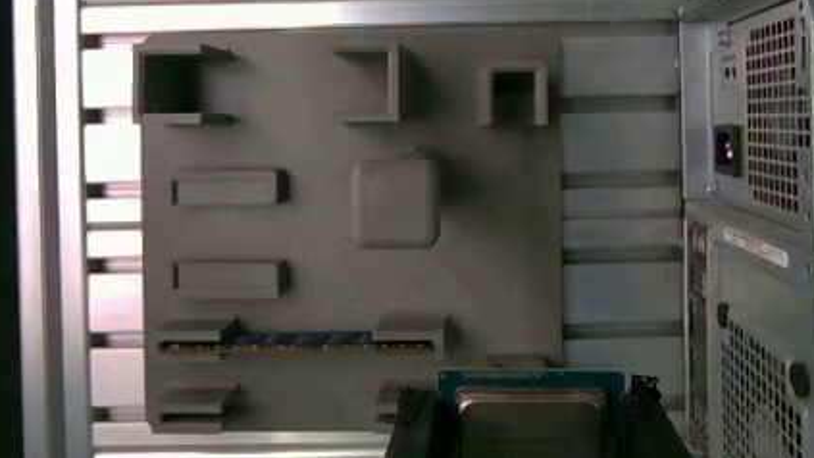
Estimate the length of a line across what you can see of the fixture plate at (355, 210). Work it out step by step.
Physical span ≈ 21.9 cm
Edges: (142, 234), (563, 223)
Span in pixels = sqrt((563 - 142)^2 + (234 - 223)^2) = 421 px
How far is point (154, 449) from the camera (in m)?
0.403
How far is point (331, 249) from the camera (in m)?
0.395
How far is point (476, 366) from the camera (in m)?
0.394
